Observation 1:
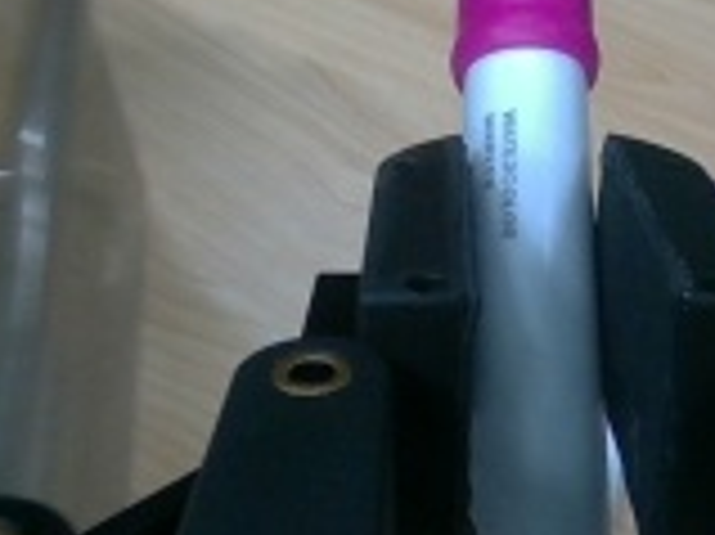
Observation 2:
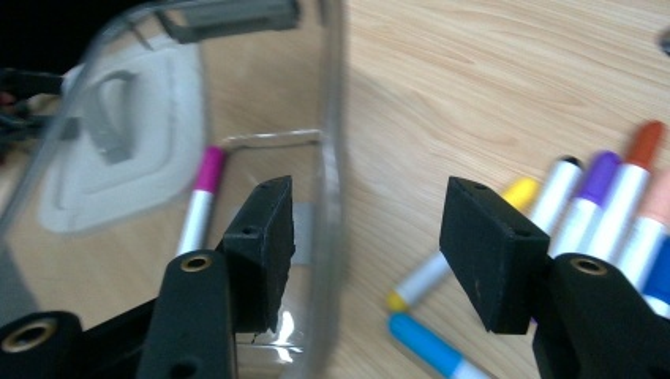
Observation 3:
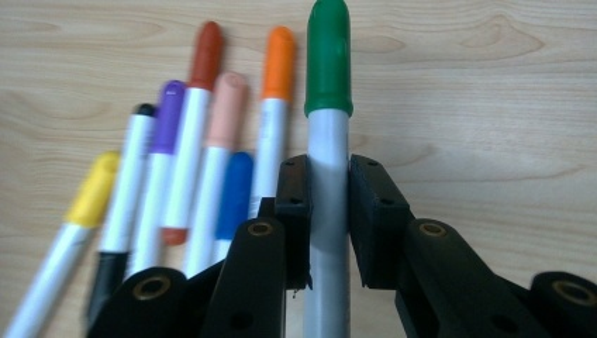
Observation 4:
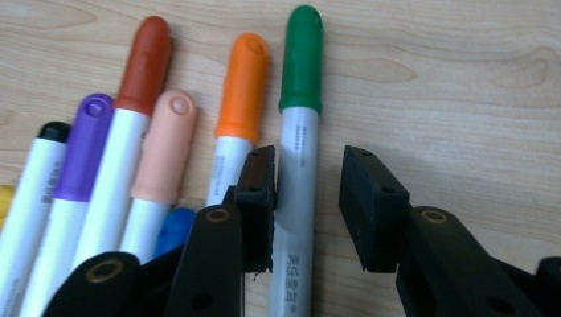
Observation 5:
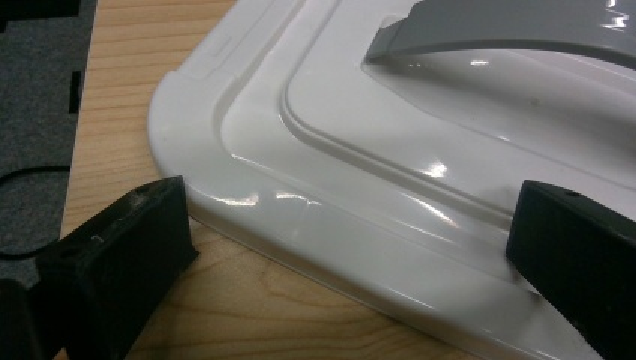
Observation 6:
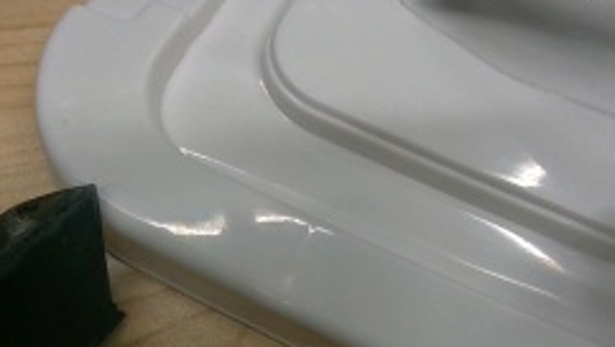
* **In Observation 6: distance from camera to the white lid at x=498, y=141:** 11.1 centimetres
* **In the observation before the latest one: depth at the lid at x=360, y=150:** 11.0 centimetres
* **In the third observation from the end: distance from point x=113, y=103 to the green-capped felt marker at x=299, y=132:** 8.3 centimetres
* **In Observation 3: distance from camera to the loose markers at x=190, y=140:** 17.4 centimetres
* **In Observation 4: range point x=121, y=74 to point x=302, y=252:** 12.2 centimetres
